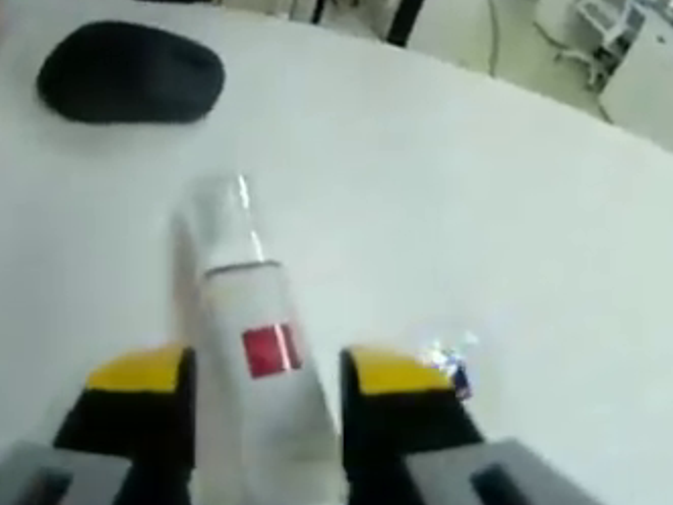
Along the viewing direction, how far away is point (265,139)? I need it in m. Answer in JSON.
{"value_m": 0.209}
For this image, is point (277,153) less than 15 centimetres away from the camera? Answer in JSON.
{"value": false}
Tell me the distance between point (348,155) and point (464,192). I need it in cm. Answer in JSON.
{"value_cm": 7.1}
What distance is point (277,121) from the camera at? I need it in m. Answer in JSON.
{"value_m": 0.220}
